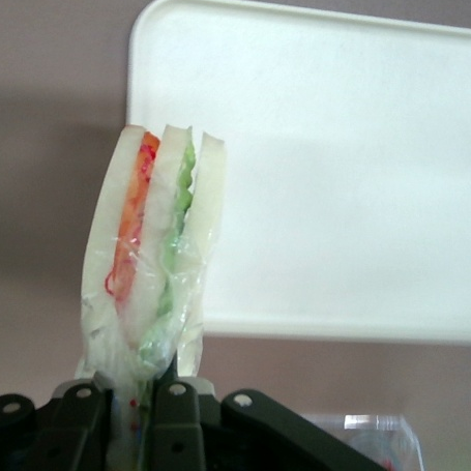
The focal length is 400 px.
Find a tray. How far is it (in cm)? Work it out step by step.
Pixel: (347, 160)
Edge pixels: (319, 337), (331, 13)
Size in the image = √((331 − 319)² + (337 − 13)²) = 324 px
Actual size ≈ 27.2 cm
Distance = focal length × actual size ÷ size in the image = 400 × 27.2 ÷ 324 = 33.6 cm
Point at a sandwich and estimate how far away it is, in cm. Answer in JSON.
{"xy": [152, 254], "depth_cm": 13.0}
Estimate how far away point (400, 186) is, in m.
0.330
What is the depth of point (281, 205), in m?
0.329
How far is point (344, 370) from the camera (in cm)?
39.4
